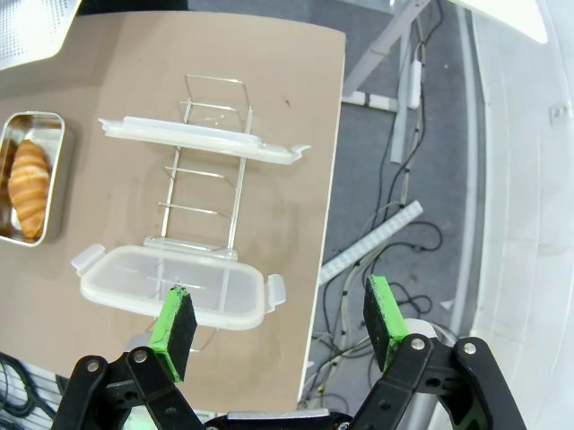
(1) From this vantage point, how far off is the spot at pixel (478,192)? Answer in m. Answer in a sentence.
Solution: The picture puts the spot at pixel (478,192) at a depth of 1.38 m.
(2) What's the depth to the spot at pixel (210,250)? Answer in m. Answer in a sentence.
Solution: In camera coordinates, the spot at pixel (210,250) has a depth of 0.42 m.
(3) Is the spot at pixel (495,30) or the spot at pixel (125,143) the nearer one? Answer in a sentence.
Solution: Between the spot at pixel (495,30) and the spot at pixel (125,143), the one closer to the camera is the spot at pixel (125,143).
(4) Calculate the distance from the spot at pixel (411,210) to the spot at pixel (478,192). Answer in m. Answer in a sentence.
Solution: From the spot at pixel (411,210) to the spot at pixel (478,192) it is 0.39 m.
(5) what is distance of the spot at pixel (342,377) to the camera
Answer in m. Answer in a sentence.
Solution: The camera is separated from the spot at pixel (342,377) by 1.29 m.
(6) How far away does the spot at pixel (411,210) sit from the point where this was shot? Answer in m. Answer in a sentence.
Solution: The distance from the camera to the spot at pixel (411,210) is 1.34 m.
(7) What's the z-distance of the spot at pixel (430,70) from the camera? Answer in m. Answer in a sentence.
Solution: The picture puts the spot at pixel (430,70) at a depth of 1.43 m.
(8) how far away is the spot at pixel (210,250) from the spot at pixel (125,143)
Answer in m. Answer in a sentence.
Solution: Measured point to point, the spot at pixel (125,143) and the spot at pixel (210,250) are 0.20 m apart.
